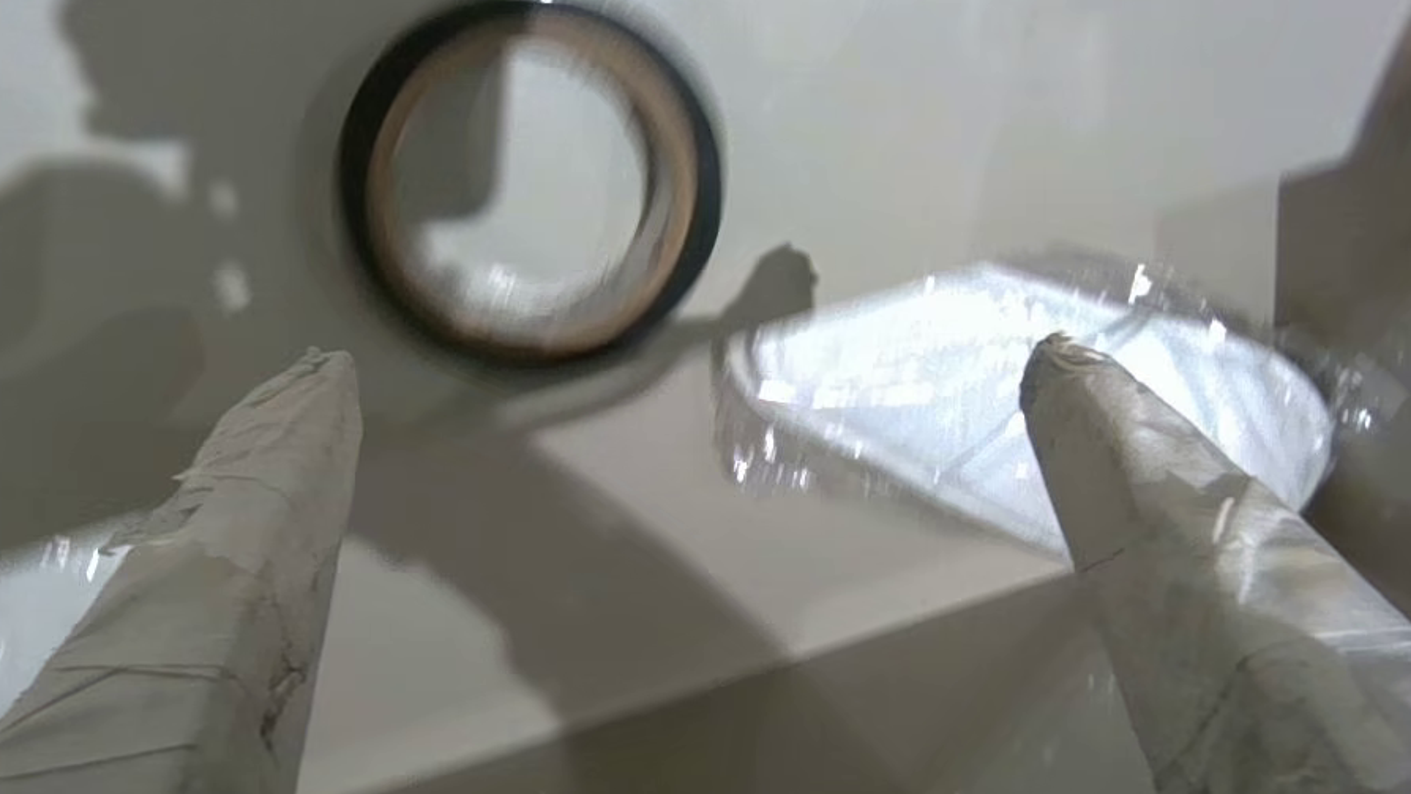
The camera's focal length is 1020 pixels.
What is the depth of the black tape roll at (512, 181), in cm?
34.7
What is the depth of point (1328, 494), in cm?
44.7
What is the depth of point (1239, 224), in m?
0.39
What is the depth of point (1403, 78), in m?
0.36
